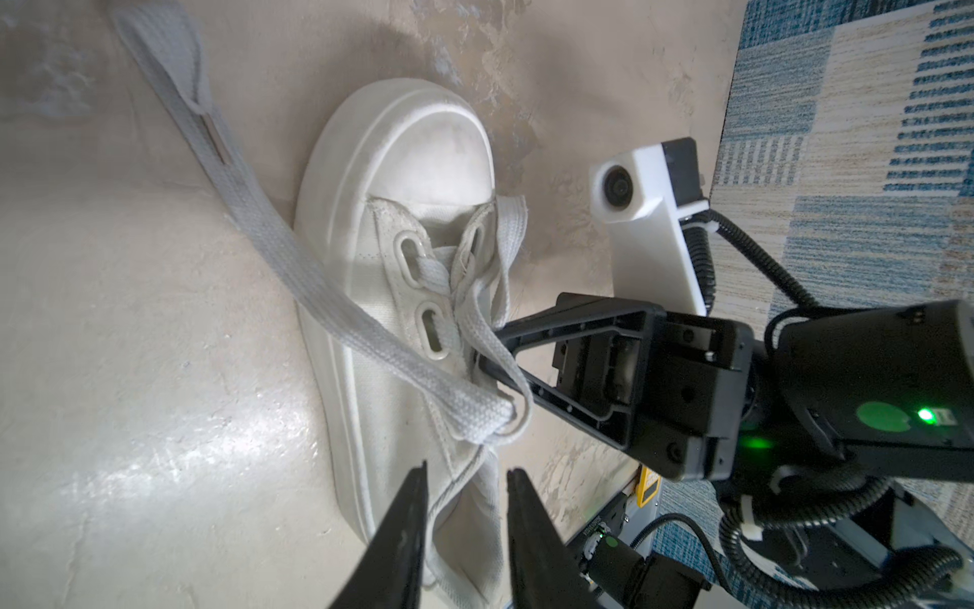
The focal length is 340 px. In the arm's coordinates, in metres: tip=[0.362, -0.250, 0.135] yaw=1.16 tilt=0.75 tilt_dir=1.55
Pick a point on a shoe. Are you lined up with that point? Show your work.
Shoe: pixel (407, 227)
Where the gripper would land, going straight down: (347, 387)
Gap right in the image ≈ 0.026 m
Gap up in the image ≈ 0.066 m
Image right, in the arm's axes = (cos(yaw), sin(yaw)) = (cos(1.16), sin(1.16)) = (0.399, 0.917)
Image up, in the arm's axes = (-sin(yaw), cos(yaw)) = (-0.917, 0.399)
Move = gap right * image right + gap up * image up = 0.026 * (0.399, 0.917) + 0.066 * (-0.917, 0.399) = (-0.050, 0.050) m
Goal = tip + move = (0.362, -0.250) + (-0.050, 0.050) = (0.312, -0.200) m
Distance to move = sqrt((-0.050)^2 + 0.050^2) = 0.071 m
Lined up (within 0.02 m)? 0.071 >= 0.02, so no
